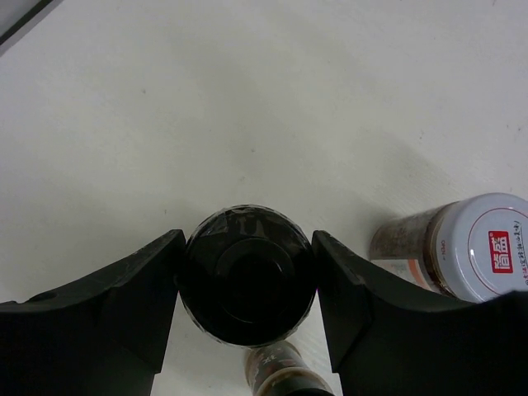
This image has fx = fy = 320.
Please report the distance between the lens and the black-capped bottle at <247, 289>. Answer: 0.116 meters
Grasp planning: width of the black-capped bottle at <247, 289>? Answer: 0.053 meters
